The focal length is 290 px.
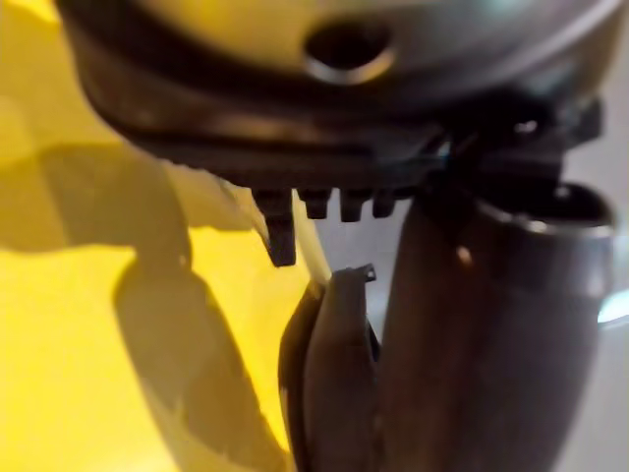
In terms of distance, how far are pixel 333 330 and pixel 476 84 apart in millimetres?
78

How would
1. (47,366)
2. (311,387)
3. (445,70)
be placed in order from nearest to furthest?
(445,70) → (47,366) → (311,387)

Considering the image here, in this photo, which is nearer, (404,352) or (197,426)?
(404,352)

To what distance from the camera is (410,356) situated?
6.0 centimetres

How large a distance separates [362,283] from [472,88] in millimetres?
85

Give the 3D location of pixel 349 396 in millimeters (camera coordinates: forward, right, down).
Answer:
(85, 6, 42)

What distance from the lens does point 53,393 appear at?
0.068m

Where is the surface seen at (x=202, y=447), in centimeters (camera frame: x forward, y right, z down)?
(9.3, -4.0, 6.2)

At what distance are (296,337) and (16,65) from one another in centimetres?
12.3

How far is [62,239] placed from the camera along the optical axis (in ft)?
0.248

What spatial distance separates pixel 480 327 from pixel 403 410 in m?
0.028

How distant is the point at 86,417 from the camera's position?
0.237 feet

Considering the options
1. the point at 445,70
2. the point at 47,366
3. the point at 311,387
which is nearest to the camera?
the point at 445,70

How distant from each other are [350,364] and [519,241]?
0.206ft

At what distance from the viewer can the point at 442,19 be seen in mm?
37

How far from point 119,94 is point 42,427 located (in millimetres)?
74

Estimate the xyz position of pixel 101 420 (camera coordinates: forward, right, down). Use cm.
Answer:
(7.4, -5.8, 4.3)

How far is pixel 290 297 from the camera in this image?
5.24 inches

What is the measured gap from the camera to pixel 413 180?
66 mm

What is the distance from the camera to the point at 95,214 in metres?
0.086

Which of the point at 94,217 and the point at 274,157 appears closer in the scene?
the point at 274,157

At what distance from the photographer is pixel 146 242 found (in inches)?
3.73

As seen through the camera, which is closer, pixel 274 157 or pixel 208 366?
pixel 274 157
